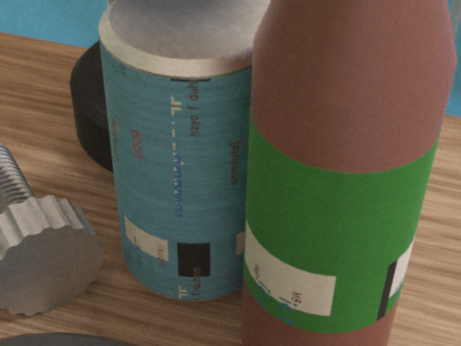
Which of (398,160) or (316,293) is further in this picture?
(316,293)

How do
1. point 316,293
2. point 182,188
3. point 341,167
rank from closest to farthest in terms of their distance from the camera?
point 341,167 < point 316,293 < point 182,188

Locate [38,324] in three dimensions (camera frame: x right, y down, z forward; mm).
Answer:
(-79, 62, 327)

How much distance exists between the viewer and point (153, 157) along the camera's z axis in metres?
0.283

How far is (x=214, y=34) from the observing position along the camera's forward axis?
0.268 m

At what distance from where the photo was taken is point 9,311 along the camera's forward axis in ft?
1.048

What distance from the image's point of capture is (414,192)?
24.4 cm

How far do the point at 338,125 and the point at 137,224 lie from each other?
122 mm

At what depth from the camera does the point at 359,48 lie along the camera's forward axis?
206 mm

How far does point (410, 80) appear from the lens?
0.211 meters

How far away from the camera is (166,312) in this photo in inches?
13.09

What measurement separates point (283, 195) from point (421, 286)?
130mm

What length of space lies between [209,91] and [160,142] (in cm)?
2.9

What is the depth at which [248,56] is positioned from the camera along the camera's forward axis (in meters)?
0.262

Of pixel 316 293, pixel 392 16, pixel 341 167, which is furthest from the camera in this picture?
pixel 316 293

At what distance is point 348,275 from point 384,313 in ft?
0.110

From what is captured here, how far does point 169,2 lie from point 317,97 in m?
0.093

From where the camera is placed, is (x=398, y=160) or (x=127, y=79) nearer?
(x=398, y=160)

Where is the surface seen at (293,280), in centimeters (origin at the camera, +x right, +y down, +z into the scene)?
(2.1, 3.6, 26.3)

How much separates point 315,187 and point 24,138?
0.228m

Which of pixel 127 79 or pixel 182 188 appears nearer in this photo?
pixel 127 79

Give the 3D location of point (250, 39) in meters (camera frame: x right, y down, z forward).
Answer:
(0.007, -0.045, 0.266)

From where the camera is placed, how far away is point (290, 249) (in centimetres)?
25.5
